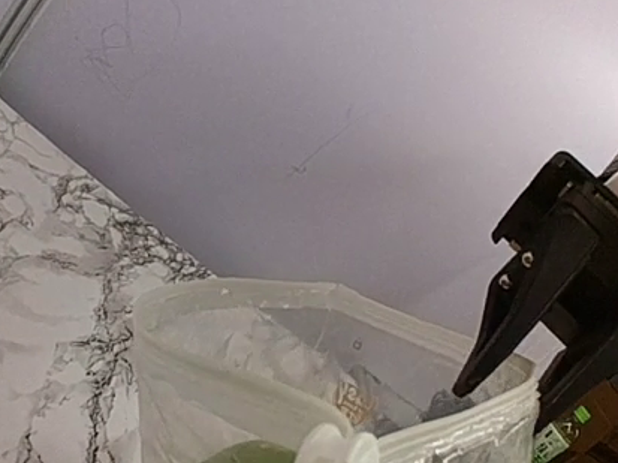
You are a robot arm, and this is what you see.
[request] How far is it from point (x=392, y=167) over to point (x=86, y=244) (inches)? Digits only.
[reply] 16
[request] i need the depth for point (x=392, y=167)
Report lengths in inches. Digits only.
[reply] 27
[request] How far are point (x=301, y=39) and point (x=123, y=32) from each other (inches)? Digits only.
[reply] 9
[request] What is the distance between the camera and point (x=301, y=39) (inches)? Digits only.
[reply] 25
